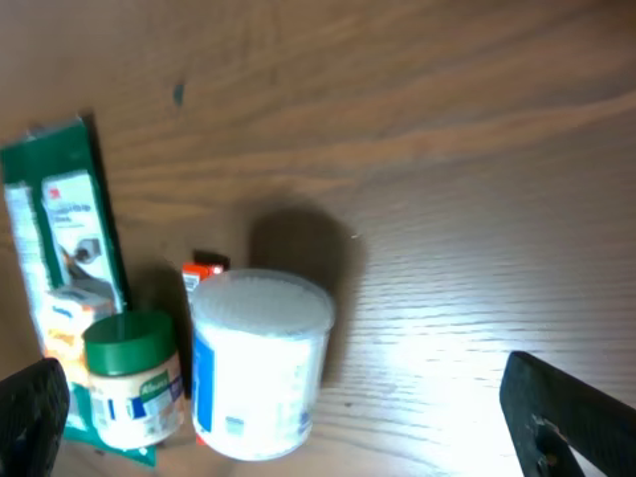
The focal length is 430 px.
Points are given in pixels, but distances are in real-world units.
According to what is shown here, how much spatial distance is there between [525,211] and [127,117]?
10.61 inches

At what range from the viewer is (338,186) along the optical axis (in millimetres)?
254

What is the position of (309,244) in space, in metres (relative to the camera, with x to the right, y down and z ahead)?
(-0.006, 0.004, 0.270)

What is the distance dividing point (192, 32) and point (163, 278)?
18.0cm

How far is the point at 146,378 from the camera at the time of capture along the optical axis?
28.8 centimetres

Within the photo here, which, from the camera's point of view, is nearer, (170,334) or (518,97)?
(518,97)

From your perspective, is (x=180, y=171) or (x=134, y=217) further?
(x=134, y=217)

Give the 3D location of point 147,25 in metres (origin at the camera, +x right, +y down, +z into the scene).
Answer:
(-0.117, -0.146, 0.283)

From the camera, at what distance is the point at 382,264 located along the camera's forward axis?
0.254m

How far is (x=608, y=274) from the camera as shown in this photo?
0.690 feet

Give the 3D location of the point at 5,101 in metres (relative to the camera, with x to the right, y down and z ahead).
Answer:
(-0.284, -0.125, 0.363)

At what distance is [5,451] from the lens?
73mm

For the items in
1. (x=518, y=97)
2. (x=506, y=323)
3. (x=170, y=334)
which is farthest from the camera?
(x=170, y=334)

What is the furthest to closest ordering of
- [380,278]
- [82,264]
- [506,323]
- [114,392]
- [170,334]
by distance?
[82,264] → [170,334] → [114,392] → [380,278] → [506,323]

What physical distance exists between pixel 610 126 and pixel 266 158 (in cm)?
17.4

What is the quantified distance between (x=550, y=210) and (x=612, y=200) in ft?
0.078

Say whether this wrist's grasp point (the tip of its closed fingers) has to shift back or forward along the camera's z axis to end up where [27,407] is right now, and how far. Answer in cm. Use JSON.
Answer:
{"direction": "back", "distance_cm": 1.8}

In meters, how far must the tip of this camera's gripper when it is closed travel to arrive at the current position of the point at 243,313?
0.138

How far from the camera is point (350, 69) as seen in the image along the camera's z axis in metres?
0.236

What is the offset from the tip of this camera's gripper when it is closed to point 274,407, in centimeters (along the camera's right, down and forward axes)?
(-1.4, 5.5, 13.2)

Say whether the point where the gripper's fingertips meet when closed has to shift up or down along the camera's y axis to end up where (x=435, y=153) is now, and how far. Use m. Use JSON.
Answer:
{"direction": "up", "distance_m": 0.079}

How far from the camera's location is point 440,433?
26.2 cm

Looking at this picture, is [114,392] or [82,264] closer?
[114,392]

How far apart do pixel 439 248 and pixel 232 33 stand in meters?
0.177

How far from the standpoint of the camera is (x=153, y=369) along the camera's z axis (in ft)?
0.956

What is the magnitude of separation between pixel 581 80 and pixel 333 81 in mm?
116

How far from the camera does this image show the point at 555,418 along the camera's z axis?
0.082m
